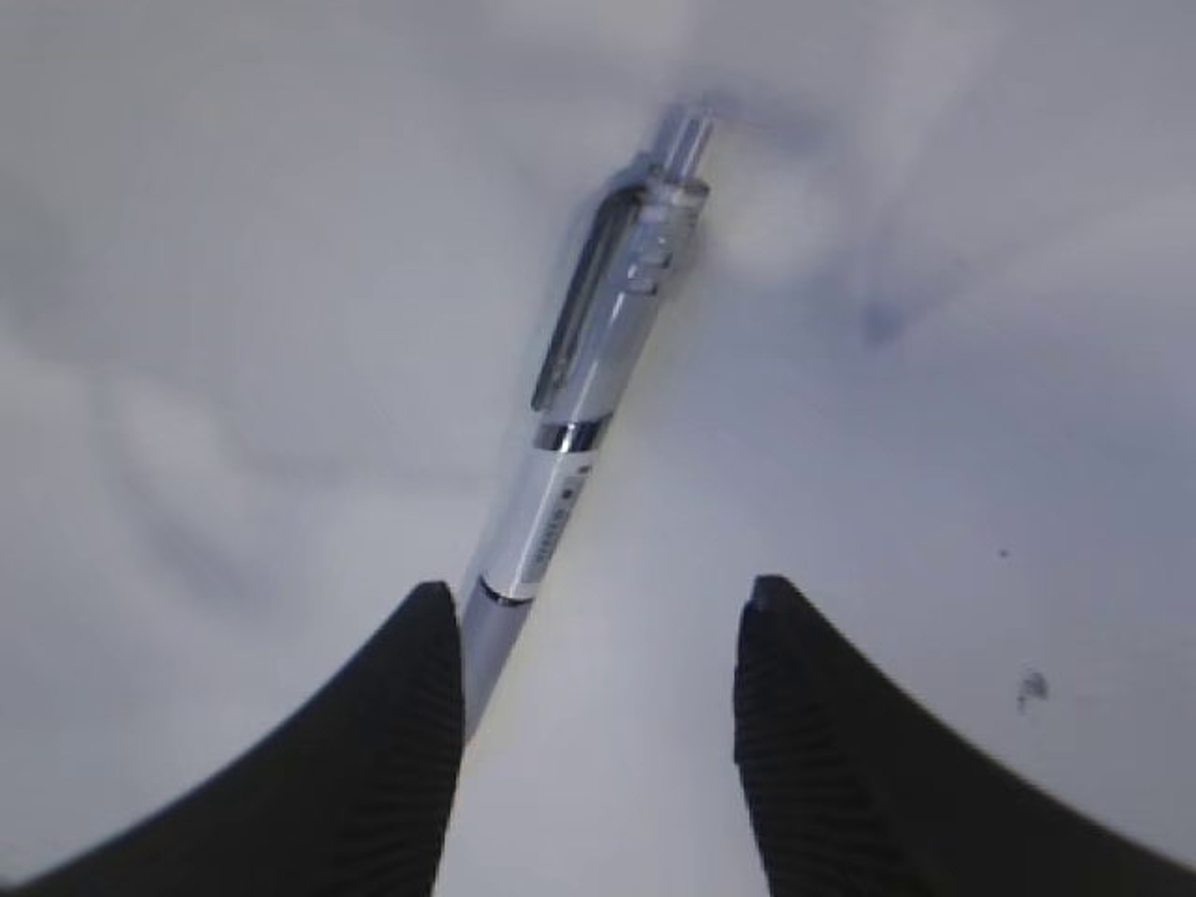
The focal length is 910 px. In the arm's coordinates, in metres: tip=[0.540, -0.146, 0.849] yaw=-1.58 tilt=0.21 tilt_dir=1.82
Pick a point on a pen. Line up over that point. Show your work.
Pen: pixel (589, 393)
Going straight down, the gripper lands at: (646, 420)
Error right in the picture ≈ -0.009 m
Error up in the picture ≈ 0.009 m
Picture right, in the arm's axes = (cos(yaw), sin(yaw)) = (cos(-1.58), sin(-1.58)) = (-0.009, -1.000)
Picture up, in the arm's axes = (-sin(yaw), cos(yaw)) = (1.000, -0.009)
Move = error right · picture right + error up · picture up = -0.009 · (-0.009, -1.000) + 0.009 · (1.000, -0.009) = (0.009, 0.009) m
Goal = tip + move = (0.540, -0.146) + (0.009, 0.009) = (0.549, -0.137) m
Distance to move = √(0.009² + 0.009²) = 0.013 m
Lined up already (within 0.02 m)? 0.013 < 0.02, so yes
